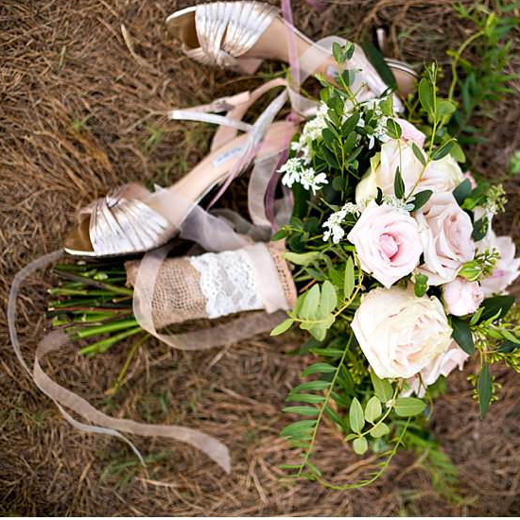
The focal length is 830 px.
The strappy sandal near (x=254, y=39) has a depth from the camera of 76.4 cm.
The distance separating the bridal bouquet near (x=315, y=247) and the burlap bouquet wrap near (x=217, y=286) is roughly 11.7 cm.
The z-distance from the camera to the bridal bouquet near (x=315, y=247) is 66.5 cm.
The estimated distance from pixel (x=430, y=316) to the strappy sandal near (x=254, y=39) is 32.9 cm.
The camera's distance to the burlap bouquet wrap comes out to 73.0 cm.
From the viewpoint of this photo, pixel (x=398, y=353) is 59.1 cm away.
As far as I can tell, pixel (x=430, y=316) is 59.4 cm from the camera.
